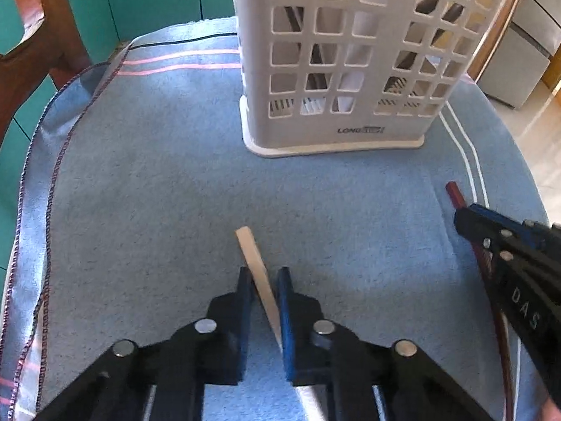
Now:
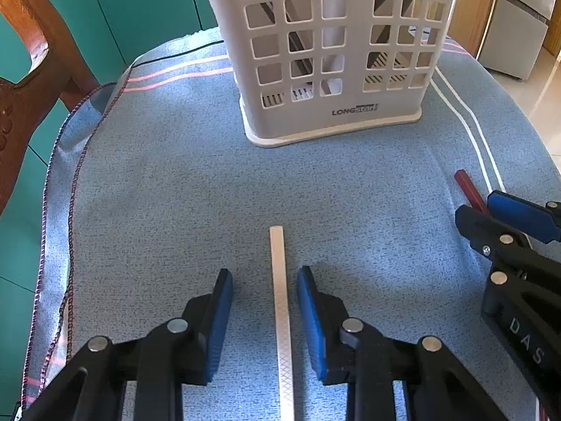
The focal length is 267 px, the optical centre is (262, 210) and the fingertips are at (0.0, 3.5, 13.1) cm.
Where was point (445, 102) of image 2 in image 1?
[449, 133]
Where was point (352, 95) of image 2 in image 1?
[362, 116]
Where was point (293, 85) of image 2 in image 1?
[305, 98]
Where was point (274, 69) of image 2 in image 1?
[289, 79]
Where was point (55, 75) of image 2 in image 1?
[47, 49]
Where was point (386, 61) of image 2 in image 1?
[403, 87]
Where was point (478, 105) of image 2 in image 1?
[480, 139]
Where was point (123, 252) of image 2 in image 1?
[104, 256]
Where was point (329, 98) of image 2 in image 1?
[339, 116]
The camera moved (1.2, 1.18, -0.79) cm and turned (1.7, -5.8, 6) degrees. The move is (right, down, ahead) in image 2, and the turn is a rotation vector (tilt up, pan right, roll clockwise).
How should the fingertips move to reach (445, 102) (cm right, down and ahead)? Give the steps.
Same point in image 1: (449, 133)
Lens distortion: too large to triangulate
Depth by eye: about 16.4 cm
Right of the camera: about 14.7 cm
Down from the camera: about -8.6 cm
From the fingertips = (right, down, depth) - fingertips = (14.7, -8.6, 16.4) - (0.0, 3.5, 13.1) = (14.7, -12.1, 3.3) cm
Between the fingers? no
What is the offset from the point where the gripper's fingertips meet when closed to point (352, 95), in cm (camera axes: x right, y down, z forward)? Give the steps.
Same point in image 1: (362, 116)
Lens distortion: large, but it has little effect on this depth
With the camera's turn undone = (362, 116) rotated by (-1.7, 5.8, -6) degrees = (382, 109)
Disparity in x = 382 - 352 = 30 px
Pixels from centre = 382 - 262 = 120 px
Depth = (focal length * move right - pixels from centre * move ahead) / disparity = (267 * 1.2 - 120 * (-0.79)) / 30 = (320.4 - (-94.8)) / 30 = 415.2 / 30 = 13.8 cm
Right of the camera: about 5.2 cm
Down from the camera: about -6.6 cm
From the fingertips = (right, down, depth) - fingertips = (5.2, -6.6, 13.8) - (0.0, 3.5, 13.1) = (5.2, -10.1, 0.7) cm
Between the fingers? no
